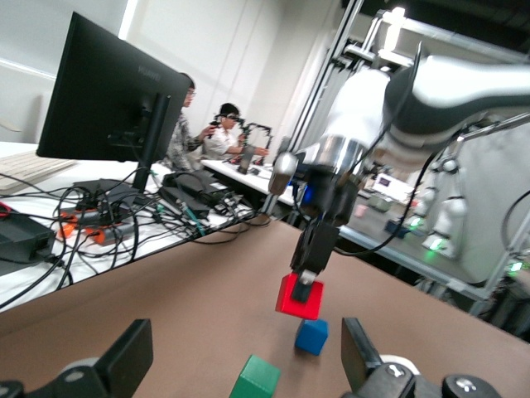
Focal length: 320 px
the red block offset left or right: right by 7 cm
